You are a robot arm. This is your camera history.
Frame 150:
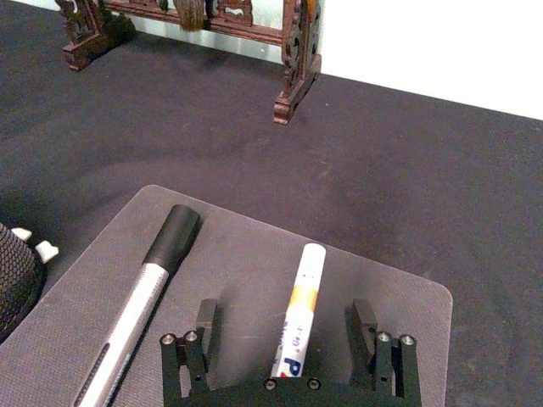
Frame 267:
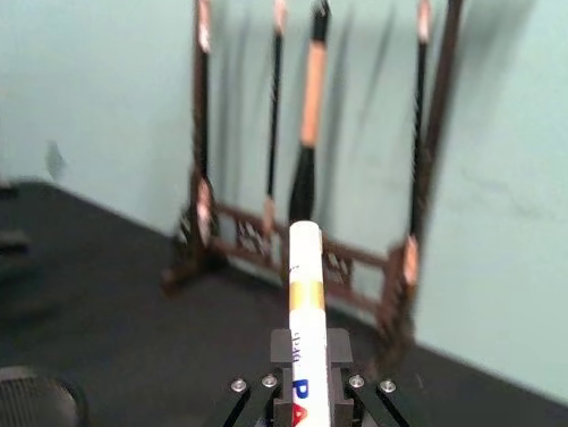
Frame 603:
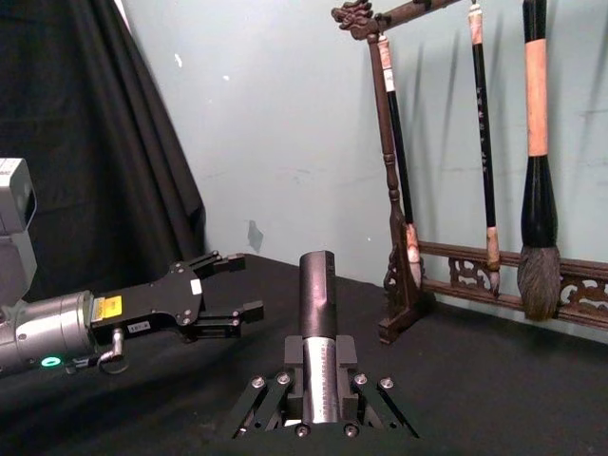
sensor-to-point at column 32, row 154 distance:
0.79 m
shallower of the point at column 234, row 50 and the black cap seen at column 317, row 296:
the black cap seen at column 317, row 296
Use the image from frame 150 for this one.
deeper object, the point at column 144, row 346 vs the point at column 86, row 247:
the point at column 86, row 247
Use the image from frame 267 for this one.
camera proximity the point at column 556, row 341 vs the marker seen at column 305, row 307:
the marker seen at column 305, row 307
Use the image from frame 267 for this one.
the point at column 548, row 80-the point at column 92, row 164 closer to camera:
the point at column 548, row 80
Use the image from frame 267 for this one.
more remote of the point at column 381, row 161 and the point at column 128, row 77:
the point at column 128, row 77
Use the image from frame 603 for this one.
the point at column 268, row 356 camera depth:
0.45 m
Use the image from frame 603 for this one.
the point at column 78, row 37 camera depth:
0.83 m
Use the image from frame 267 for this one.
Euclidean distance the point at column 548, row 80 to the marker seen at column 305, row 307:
0.28 m
